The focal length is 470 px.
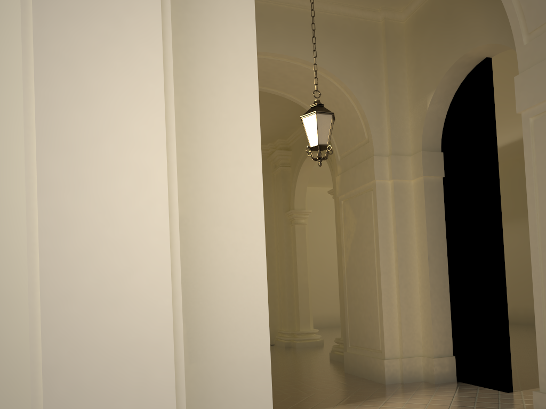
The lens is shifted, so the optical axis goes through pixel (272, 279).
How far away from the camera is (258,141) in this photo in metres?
2.76

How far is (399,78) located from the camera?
27.5 ft

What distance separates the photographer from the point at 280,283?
603 inches

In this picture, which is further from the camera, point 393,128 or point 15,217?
point 393,128

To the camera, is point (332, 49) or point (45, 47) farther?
point (332, 49)

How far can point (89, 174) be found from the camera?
2.07 m

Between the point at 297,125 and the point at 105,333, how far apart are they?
12.7 meters

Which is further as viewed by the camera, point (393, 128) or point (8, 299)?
point (393, 128)

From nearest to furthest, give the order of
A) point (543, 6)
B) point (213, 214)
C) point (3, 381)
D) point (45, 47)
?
1. point (45, 47)
2. point (213, 214)
3. point (3, 381)
4. point (543, 6)

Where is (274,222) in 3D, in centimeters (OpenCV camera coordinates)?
(4, -187, 1557)

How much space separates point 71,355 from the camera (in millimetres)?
2008

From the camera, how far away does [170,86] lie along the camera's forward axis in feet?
7.35

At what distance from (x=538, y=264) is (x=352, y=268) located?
4189 mm

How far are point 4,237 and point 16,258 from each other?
18 cm

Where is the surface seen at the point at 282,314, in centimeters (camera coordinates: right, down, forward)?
(30, 116, 1523)

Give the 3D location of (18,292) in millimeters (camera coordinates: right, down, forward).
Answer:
(-1934, 105, 3554)

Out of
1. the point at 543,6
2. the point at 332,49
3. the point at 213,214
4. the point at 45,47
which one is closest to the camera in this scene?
the point at 45,47

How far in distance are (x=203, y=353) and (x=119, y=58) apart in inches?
60.2

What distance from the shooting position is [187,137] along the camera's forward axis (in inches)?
103

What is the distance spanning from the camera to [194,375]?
2.57 meters

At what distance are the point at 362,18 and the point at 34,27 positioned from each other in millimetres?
7641

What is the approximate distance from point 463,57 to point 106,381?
737 centimetres

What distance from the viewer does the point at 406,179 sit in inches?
326
